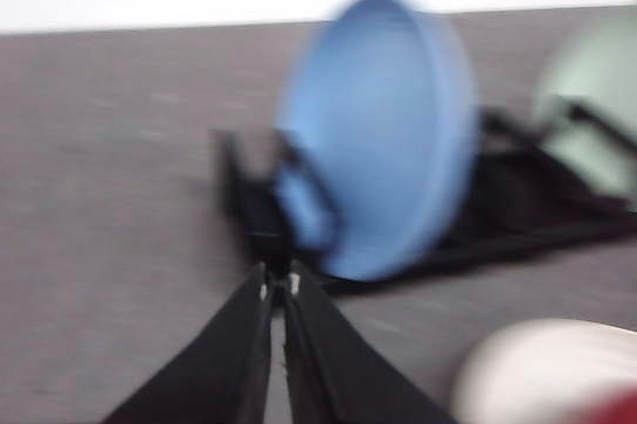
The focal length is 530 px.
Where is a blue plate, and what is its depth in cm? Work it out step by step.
Pixel: (378, 111)
Endpoints: (341, 277), (408, 7)
Size in the image = sqrt((408 - 341)**2 + (277 - 7)**2) = 278 px
Actual size ~ 18.4 cm
Depth = focal length * actual size / size in the image = 530 * 18.4 / 278 = 35.1 cm
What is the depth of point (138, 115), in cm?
56.6
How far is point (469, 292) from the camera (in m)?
0.391
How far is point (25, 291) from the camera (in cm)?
37.6
